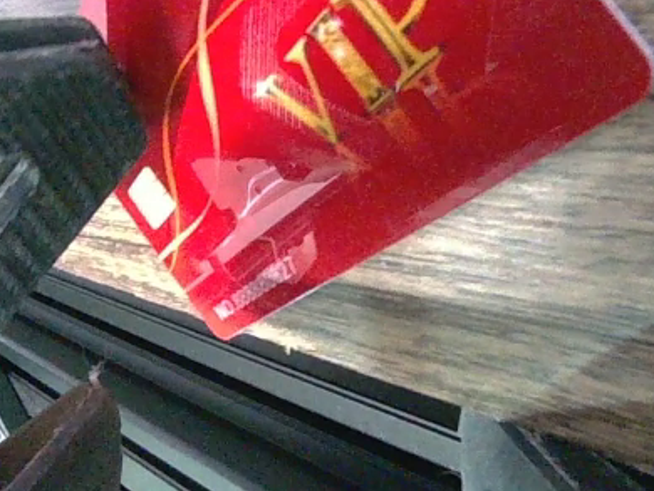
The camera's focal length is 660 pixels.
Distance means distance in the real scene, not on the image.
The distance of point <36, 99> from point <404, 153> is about 0.04 m.
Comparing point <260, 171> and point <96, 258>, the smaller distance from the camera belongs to point <260, 171>.
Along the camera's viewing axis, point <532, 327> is 0.07 m out.
